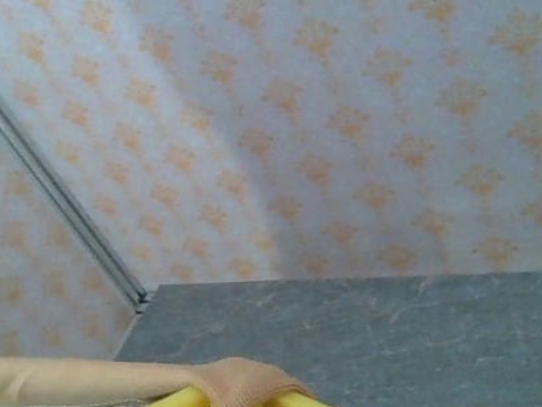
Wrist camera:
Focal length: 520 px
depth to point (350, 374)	72.7 cm
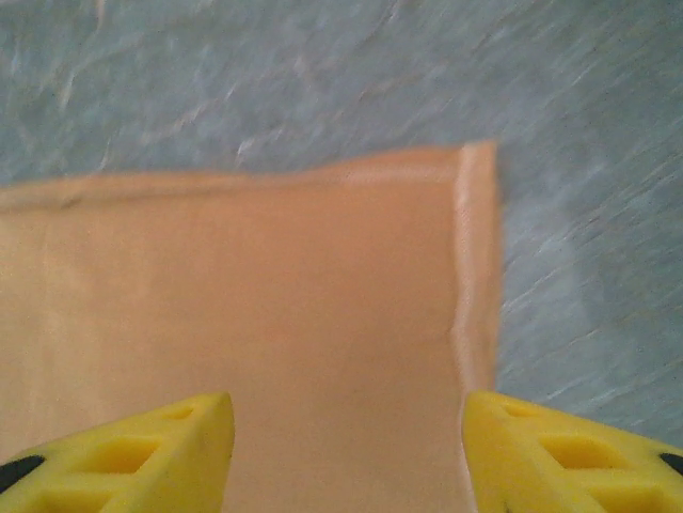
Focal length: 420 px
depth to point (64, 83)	28.4 cm
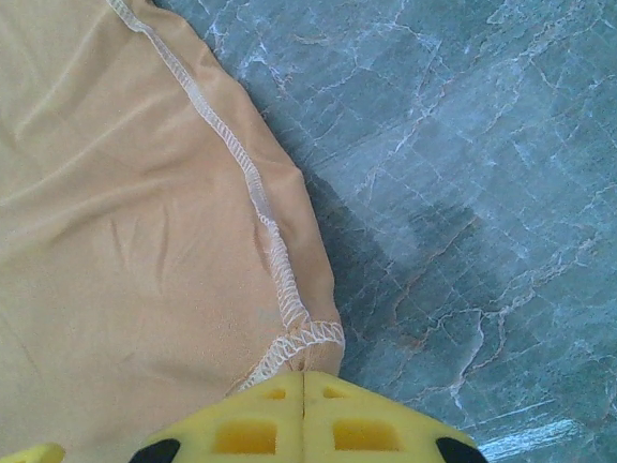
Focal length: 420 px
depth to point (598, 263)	17.2 cm
